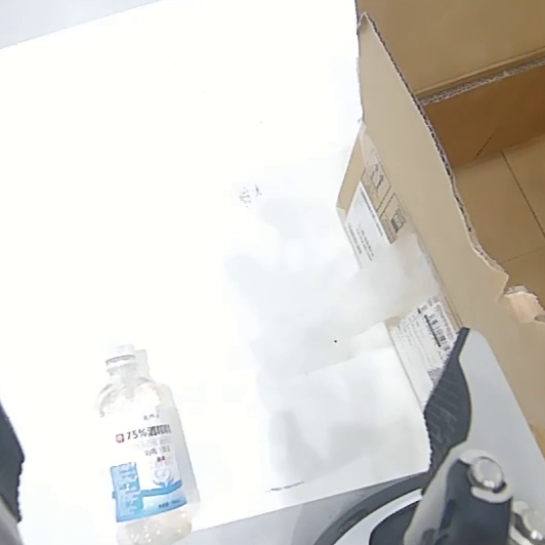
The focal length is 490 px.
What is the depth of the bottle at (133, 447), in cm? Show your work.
True size ≈ 6.8 cm
Endpoints: (107, 451), (183, 440)
Size in pixels = √((183 - 107)² + (451 - 440)²) = 77 px
Depth = focal length × true size / size in pixels = 490 × 6.8 / 77 = 43.3 cm
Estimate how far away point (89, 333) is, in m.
0.47
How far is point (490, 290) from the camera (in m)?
0.21
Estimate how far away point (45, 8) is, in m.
0.57
